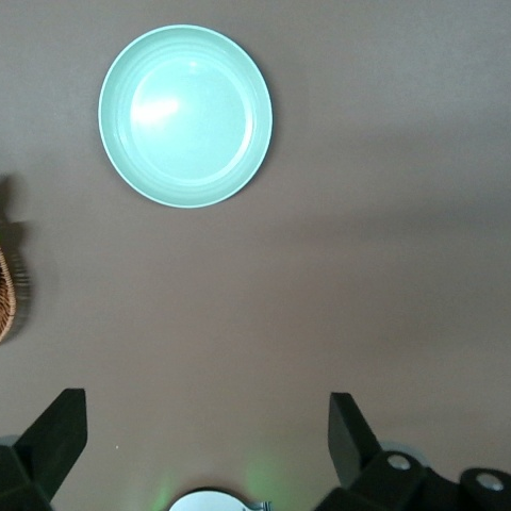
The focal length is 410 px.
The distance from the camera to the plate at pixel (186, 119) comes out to 49.0 cm.
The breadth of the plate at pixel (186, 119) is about 19.7 cm.
